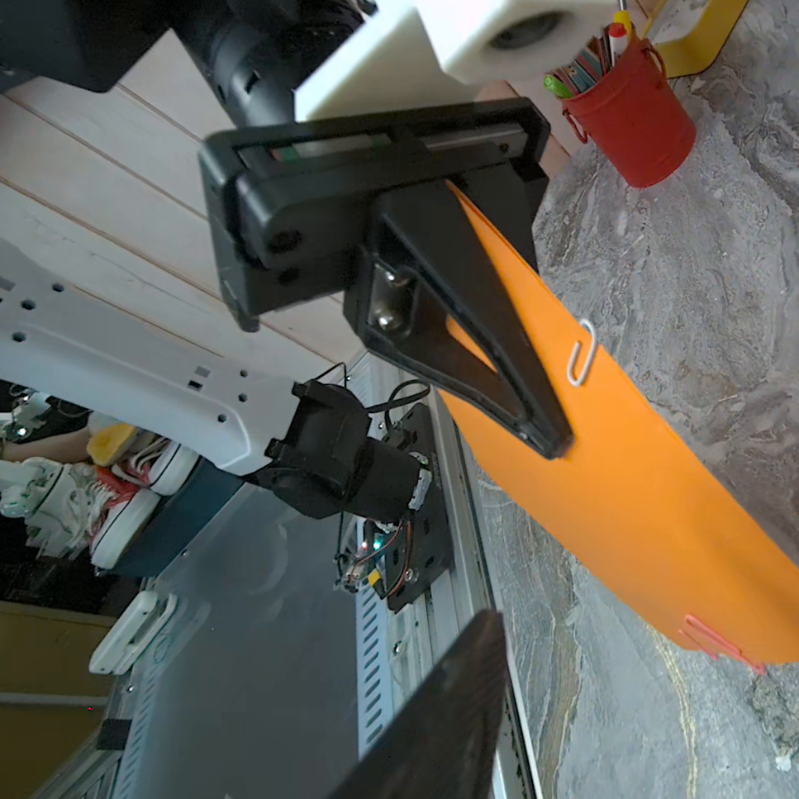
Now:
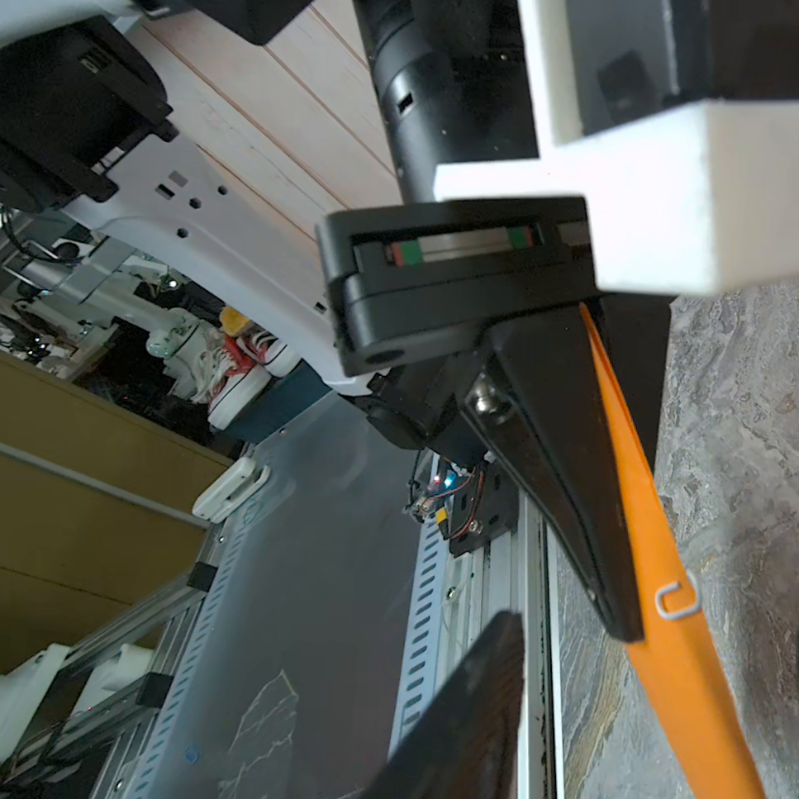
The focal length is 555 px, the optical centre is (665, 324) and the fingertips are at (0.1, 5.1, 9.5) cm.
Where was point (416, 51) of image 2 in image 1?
[247, 45]
